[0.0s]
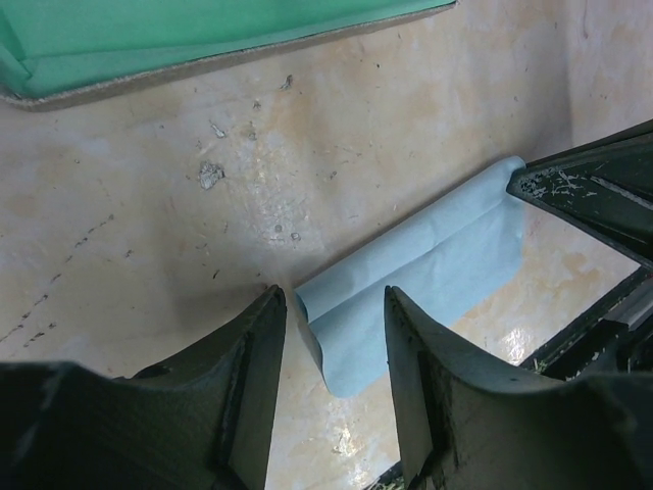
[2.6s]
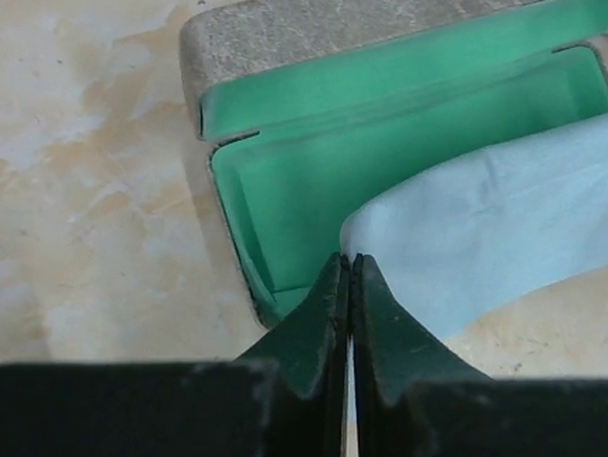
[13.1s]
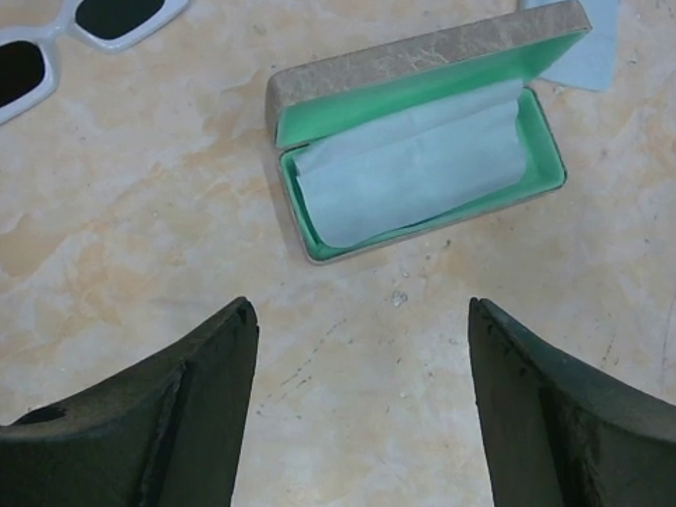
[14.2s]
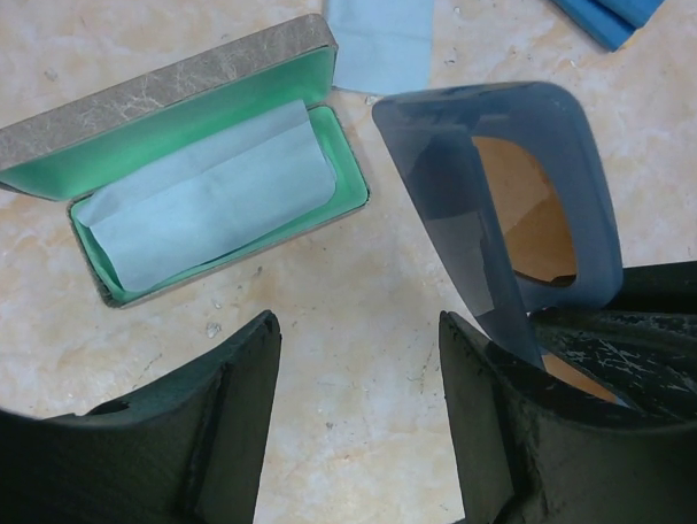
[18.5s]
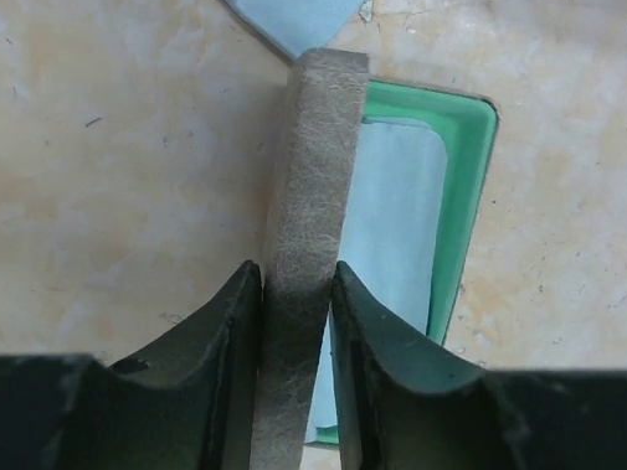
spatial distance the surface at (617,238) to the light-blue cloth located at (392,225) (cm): 10.6
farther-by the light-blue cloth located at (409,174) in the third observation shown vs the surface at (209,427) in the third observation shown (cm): 20.6
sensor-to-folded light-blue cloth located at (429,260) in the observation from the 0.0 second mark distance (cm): 19.2
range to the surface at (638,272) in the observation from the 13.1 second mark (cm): 32.8
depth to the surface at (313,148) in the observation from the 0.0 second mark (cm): 15.1
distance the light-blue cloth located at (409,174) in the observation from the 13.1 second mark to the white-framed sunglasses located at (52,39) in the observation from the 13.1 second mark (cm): 21.1
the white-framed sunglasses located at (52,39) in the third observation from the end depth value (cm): 30.2
